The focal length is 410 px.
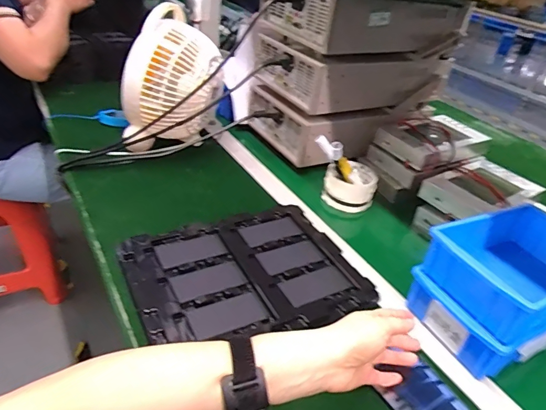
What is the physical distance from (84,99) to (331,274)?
2.498 ft

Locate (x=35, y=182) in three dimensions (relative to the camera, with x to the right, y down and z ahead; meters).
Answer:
(-0.585, -0.056, 1.021)

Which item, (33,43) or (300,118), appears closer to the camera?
(300,118)

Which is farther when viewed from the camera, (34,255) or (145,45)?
(34,255)

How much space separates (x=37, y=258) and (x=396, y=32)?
1.15m

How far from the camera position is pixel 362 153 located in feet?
2.76

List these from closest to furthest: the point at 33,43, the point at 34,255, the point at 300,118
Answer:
the point at 300,118, the point at 33,43, the point at 34,255

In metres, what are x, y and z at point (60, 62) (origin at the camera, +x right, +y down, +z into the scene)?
(-0.489, -0.327, 0.955)

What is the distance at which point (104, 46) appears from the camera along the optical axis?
102.8cm

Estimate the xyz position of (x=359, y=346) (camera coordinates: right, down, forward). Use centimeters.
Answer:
(7.6, 12.4, 36.4)

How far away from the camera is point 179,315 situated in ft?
1.52

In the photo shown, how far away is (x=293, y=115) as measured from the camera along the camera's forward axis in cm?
79.1

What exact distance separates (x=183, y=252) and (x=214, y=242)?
0.04 metres

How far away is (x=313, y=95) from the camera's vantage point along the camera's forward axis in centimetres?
72.5

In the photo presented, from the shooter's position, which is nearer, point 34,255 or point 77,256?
point 34,255

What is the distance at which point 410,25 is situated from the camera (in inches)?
30.15

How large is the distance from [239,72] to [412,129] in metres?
0.38

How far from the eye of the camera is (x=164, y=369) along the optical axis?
32.9 cm

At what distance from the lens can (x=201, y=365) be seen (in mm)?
335

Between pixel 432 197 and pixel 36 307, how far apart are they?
50.17 inches

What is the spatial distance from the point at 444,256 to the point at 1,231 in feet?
4.96

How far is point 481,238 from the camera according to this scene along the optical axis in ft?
1.80

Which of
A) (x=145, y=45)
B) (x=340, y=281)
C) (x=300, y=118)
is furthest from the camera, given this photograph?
(x=300, y=118)
